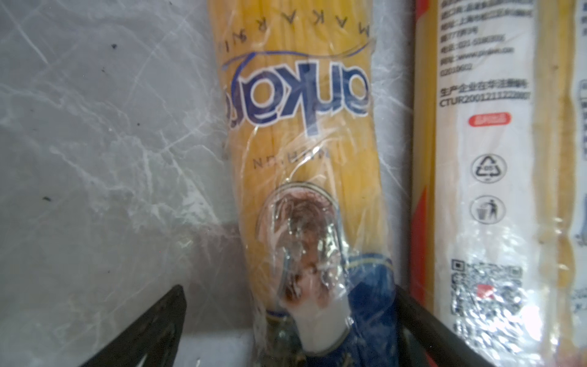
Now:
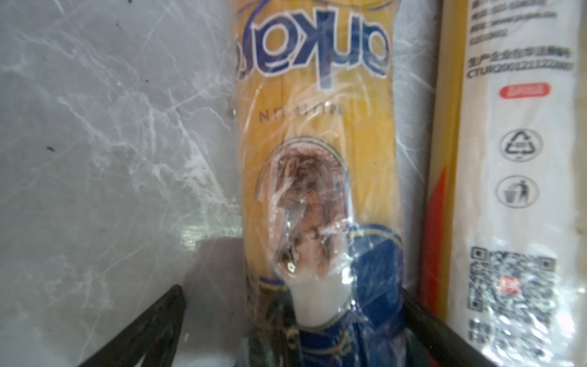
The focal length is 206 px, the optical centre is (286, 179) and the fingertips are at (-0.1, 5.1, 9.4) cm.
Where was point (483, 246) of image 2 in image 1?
[461, 259]
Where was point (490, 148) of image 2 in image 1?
[462, 171]
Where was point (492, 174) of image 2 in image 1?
[465, 194]
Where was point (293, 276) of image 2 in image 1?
[296, 308]
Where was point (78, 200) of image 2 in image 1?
[80, 245]
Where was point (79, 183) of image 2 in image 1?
[79, 229]
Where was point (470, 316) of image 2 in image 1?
[454, 320]
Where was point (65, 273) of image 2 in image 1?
[74, 317]
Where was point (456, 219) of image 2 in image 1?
[437, 235]
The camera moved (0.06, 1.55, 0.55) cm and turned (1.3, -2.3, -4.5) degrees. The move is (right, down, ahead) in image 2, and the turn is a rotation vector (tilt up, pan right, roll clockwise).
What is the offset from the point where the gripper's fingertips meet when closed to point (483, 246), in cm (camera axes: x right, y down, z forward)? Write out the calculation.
Same point in image 1: (461, 259)
Lens distortion: small
Corrected for the turn = (461, 259) rotated by (-1.3, 2.3, 4.5) degrees = (470, 282)
Shift in y = 282 - 246 = 36 px
Pixels from centre = 282 - 179 = 103 px
Depth = (focal length * move down - pixels from centre * move ahead) / shift = (206 * 1.55 - 103 * 0.55) / 36 = (319.3 - 56.65) / 36 = 262.65 / 36 = 7.3 cm
Right of the camera ≈ 7.0 cm
Down from the camera ≈ 2.2 cm
Offset = (right, down, depth) - fingertips = (7.0, 2.2, 7.3) - (-0.1, 5.1, 9.4) = (7.1, -2.9, -2.1) cm
Between the fingers? no
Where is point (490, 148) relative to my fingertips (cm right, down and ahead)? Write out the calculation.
Same point in image 1: (462, 171)
Lens distortion: small
Corrected for the turn = (462, 171) rotated by (-1.3, 2.3, 4.5) degrees = (477, 190)
Shift in y = 190 - 148 = 42 px
Pixels from centre = 190 - 179 = 11 px
Depth = (focal length * move down - pixels from centre * move ahead) / shift = (206 * 1.55 - 11 * 0.55) / 42 = (319.3 - 6.05) / 42 = 313.25 / 42 = 7.5 cm
Right of the camera = (x - centre x) * depth / focal length = (490 - 286) * 7.5 / 206 = 7.4 cm
Down from the camera = (y - centre y) * depth / focal length = (148 - 179) * 7.5 / 206 = -1.1 cm
Offset = (right, down, depth) - fingertips = (7.4, -1.1, 7.5) - (-0.1, 5.1, 9.4) = (7.5, -6.2, -1.9) cm
Between the fingers? no
